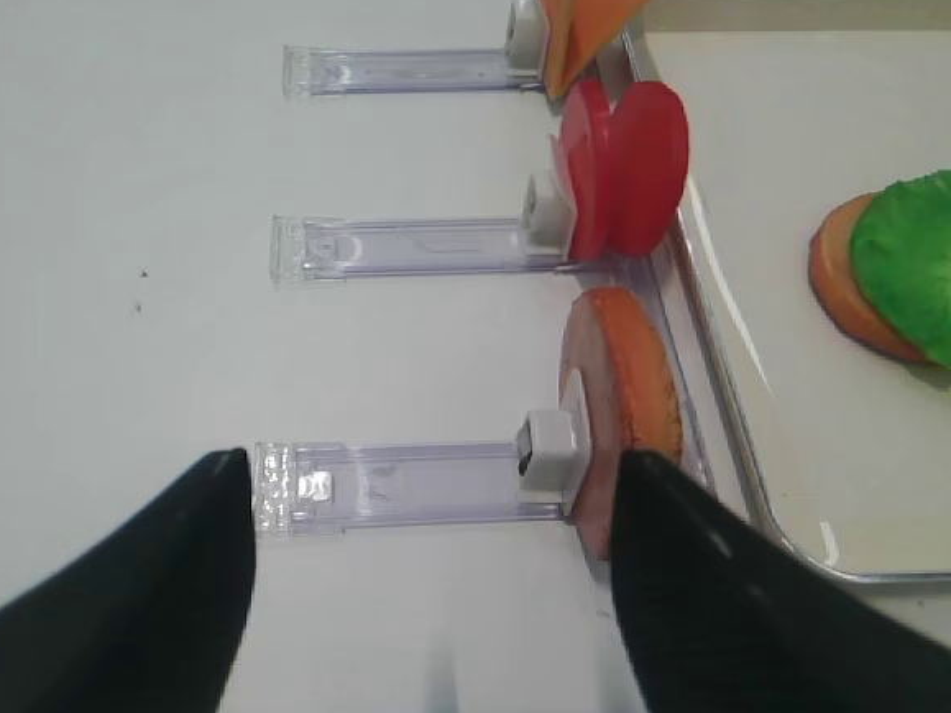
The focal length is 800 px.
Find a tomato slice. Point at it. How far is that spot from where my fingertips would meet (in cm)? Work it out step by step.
Where the fingertips would meet: pixel (434, 480), depth ≈ 12.1 cm
Tomato slice: pixel (649, 125), depth ≈ 35.1 cm
Forward = object depth − fingertip depth = 35.1 − 12.1 = 23.0 cm
Right of the fingertips ≈ 9.6 cm
Down from the fingertips ≈ -10.2 cm
Straight-line distance = √(forward² + right² + down²) = √(23.0² + 9.6² + (-10.2)²) = 26.9 cm
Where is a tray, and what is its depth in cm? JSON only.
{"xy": [813, 89], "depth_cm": 48.3}
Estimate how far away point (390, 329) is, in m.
0.378
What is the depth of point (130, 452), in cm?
33.9
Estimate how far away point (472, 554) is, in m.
0.317
